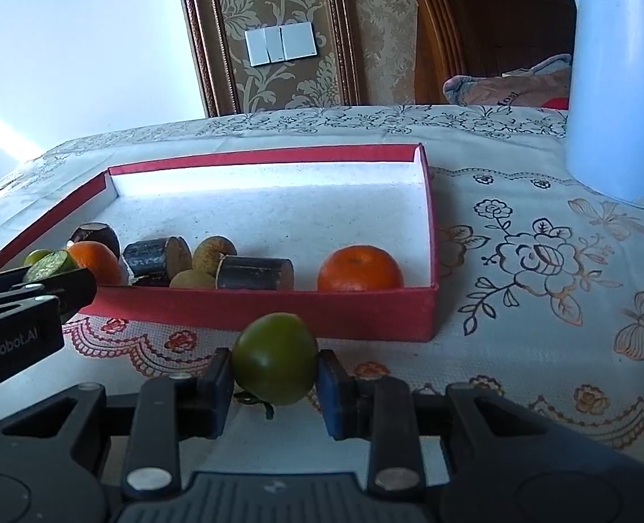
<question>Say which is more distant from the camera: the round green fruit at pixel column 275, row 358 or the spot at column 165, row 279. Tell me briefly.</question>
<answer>My answer is the spot at column 165, row 279.</answer>
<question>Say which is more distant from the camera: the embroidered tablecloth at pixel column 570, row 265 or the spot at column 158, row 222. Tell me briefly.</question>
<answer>My answer is the spot at column 158, row 222.</answer>
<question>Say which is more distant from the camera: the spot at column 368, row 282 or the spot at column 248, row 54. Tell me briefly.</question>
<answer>My answer is the spot at column 248, row 54.</answer>
